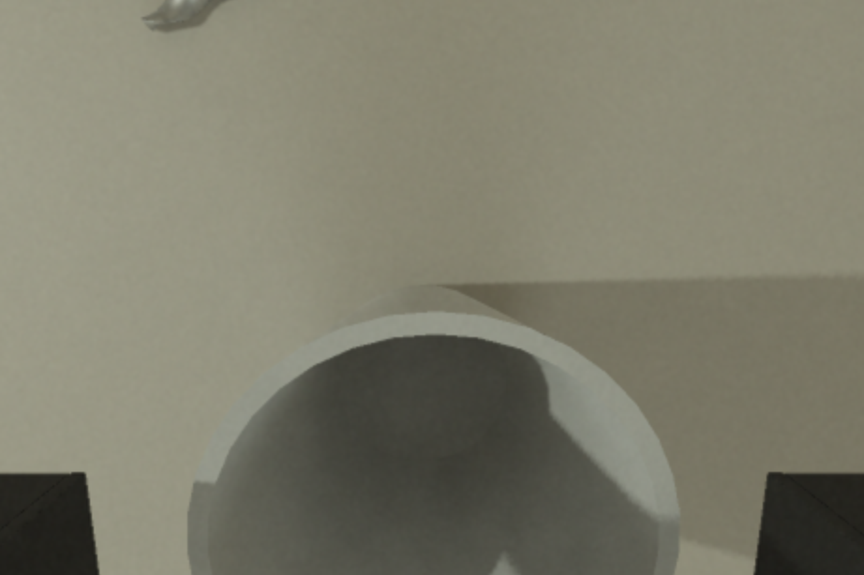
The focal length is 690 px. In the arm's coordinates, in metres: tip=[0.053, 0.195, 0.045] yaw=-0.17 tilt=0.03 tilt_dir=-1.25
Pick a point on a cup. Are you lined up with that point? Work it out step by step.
Cup: at (433, 527)
Going straight down, the gripper lands at: (417, 376)
Gap right in the image ≈ 0.003 m
Gap up in the image ≈ -0.027 m
Image right, in the arm's axes = (cos(yaw), sin(yaw)) = (cos(-0.17), sin(-0.17)) = (0.986, -0.169)
Image up, in the arm's axes = (-sin(yaw), cos(yaw)) = (0.169, 0.986)
Move = gap right × image right + gap up × image up = 0.003 × (0.986, -0.169) + (-0.027) × (0.169, 0.986) = (-0.002, -0.027) m
Target = tip + move = (0.053, 0.195) + (-0.002, -0.027) = (0.051, 0.168) m
Length of the move = √((-0.002)² + (-0.027)²) = 0.027 m
Lined up (within 0.02 m)? 0.027 ≥ 0.02, so no
